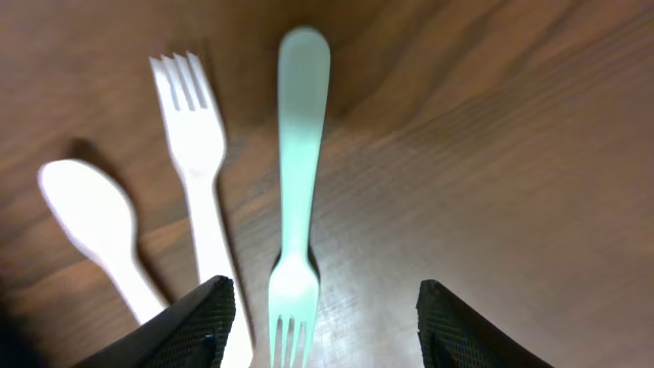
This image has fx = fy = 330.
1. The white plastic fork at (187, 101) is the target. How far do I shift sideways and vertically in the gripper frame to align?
2.5 inches to the left, 1.6 inches up
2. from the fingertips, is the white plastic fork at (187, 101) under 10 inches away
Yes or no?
yes
